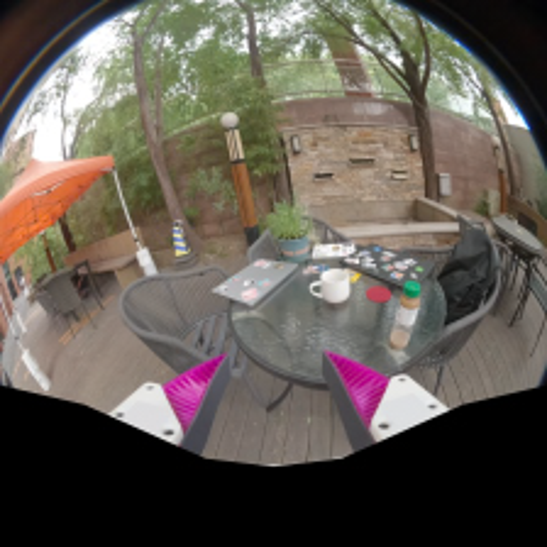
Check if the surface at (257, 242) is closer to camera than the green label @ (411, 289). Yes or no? No.
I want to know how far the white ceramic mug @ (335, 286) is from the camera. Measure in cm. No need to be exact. Approximately 61 centimetres.
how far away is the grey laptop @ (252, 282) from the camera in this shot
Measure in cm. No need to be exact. Approximately 84 centimetres.
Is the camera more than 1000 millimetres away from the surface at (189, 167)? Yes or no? Yes.
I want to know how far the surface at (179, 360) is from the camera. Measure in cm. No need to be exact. Approximately 75 centimetres.
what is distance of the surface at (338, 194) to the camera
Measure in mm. Approximately 3399 millimetres.
